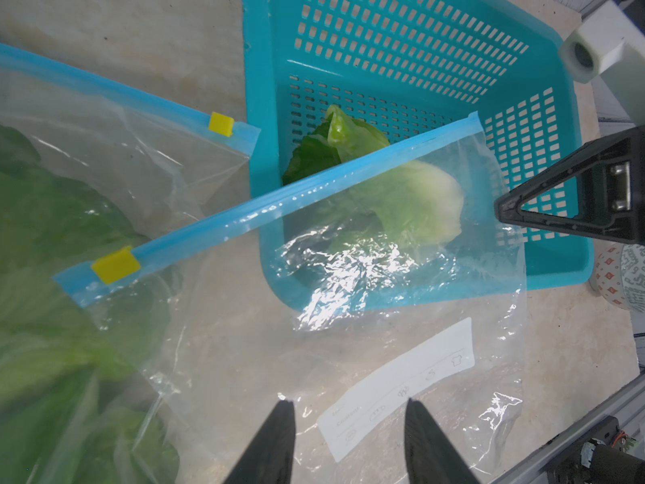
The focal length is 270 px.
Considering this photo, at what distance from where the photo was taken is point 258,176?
0.148 m

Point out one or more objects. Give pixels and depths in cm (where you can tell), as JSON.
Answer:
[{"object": "blue zipper strip", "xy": [281, 201], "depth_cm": 13.9}, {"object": "yellow slider", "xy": [115, 264]}]

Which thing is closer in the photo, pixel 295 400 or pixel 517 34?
pixel 295 400

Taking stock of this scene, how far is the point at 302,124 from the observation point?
0.901ft

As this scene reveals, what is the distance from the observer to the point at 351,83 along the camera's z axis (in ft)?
0.980

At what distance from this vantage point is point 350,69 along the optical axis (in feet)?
0.940

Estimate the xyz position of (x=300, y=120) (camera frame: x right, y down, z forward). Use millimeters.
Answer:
(-20, -111, 274)

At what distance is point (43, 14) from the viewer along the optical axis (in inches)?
8.38

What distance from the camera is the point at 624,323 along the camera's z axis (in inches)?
18.80

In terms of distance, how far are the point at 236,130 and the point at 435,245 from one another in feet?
0.460

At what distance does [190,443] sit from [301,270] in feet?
0.524

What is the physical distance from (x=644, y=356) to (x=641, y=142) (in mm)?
647

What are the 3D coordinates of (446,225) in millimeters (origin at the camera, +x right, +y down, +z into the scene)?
(90, -11, 190)

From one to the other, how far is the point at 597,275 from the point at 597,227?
39.3cm

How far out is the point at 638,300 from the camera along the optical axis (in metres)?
0.402

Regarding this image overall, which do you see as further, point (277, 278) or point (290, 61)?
point (290, 61)

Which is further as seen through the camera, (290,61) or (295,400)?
(290,61)

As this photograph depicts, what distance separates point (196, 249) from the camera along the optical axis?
126 millimetres
